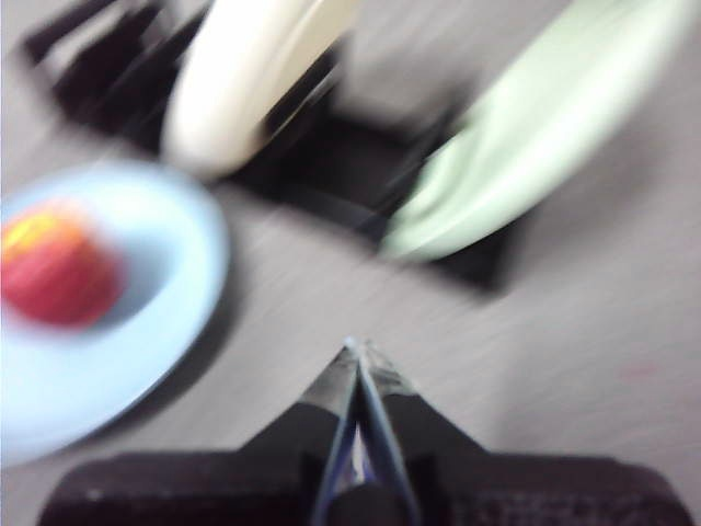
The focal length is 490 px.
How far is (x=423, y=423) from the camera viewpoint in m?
0.089

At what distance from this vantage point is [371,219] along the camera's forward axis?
334mm

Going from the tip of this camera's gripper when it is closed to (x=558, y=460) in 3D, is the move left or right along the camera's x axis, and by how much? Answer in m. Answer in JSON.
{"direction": "right", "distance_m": 0.023}

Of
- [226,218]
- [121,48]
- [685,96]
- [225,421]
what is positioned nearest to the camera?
[225,421]

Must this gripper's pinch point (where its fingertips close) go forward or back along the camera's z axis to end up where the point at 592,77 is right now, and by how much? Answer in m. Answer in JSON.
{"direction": "forward", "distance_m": 0.066}

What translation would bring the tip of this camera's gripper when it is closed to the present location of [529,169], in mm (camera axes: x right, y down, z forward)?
(69, -63, 67)

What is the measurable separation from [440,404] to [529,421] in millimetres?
49

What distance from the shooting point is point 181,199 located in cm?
35.4

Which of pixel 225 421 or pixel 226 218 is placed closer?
pixel 225 421

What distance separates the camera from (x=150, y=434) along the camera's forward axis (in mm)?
280

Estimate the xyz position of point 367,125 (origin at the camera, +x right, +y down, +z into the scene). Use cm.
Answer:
(0.7, -11.4, 41.4)

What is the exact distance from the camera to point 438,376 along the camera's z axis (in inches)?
11.55

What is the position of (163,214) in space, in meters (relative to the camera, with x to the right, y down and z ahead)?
(-0.144, -0.035, 0.365)

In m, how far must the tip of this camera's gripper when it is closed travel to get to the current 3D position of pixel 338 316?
0.187

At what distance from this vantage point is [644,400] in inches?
10.97

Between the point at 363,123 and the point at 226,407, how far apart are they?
0.251 metres

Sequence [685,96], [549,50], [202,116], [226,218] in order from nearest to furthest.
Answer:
[202,116]
[549,50]
[226,218]
[685,96]

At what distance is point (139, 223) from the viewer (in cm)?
37.2

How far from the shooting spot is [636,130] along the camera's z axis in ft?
1.331

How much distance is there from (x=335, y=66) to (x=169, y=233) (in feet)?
0.575

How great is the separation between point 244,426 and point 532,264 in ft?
0.694

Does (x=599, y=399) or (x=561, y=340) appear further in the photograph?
(x=561, y=340)

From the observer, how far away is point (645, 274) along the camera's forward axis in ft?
1.070

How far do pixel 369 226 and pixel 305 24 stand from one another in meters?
0.128

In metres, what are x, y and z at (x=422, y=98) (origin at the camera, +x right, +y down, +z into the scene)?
(0.057, -0.148, 0.446)

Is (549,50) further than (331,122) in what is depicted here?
No

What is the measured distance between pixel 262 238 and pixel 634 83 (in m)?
0.248
